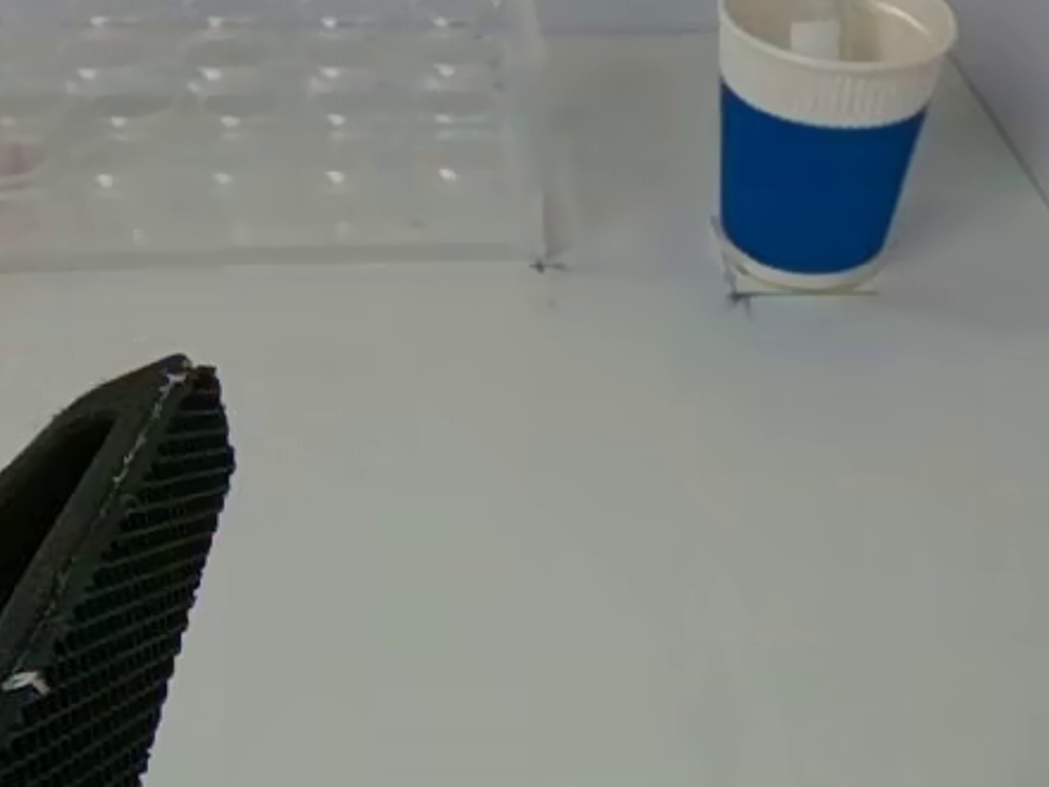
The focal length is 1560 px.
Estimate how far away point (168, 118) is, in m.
0.531
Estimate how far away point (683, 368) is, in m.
0.493
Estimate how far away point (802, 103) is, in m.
0.478
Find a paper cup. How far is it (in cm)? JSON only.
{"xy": [835, 34], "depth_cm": 49.2}
